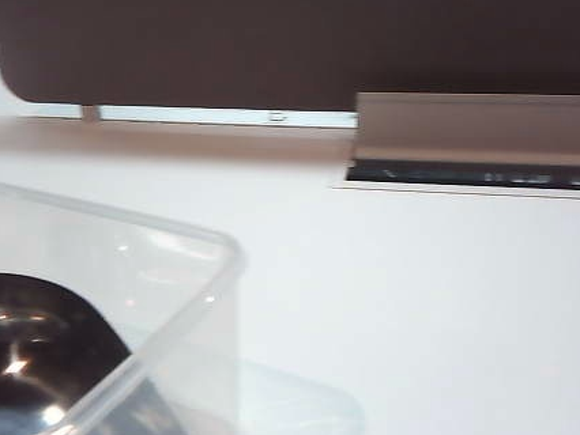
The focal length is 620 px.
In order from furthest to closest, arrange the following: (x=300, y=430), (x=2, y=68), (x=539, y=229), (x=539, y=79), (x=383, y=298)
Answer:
(x=2, y=68), (x=539, y=79), (x=539, y=229), (x=383, y=298), (x=300, y=430)

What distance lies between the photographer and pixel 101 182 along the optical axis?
56.6cm

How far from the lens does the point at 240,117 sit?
2.280ft

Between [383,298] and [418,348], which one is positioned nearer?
[418,348]

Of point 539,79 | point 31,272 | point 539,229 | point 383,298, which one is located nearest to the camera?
point 31,272

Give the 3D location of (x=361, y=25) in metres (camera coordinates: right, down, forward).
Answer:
(0.066, -0.179, 0.592)

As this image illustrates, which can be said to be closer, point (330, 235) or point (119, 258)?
point (119, 258)

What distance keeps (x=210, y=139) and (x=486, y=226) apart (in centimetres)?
30.9

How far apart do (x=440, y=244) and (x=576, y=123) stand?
0.215m

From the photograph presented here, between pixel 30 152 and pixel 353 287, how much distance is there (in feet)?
1.300

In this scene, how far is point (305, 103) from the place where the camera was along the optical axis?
0.647 metres

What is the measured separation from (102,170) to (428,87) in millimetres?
321

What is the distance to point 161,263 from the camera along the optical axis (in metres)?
0.288

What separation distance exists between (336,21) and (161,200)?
0.780ft

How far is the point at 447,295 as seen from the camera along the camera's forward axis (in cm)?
39.7

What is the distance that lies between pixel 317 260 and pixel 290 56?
26.4 cm

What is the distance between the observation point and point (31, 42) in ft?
2.217

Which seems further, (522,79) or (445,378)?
(522,79)

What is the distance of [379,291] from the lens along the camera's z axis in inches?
15.87

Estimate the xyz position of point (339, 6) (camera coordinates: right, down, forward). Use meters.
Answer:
(0.046, -0.195, 0.587)

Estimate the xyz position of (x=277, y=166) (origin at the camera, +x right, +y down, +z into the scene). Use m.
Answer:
(-0.012, -0.048, 0.590)

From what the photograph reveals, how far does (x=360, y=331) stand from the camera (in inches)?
14.45

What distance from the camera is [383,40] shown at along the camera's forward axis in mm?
595
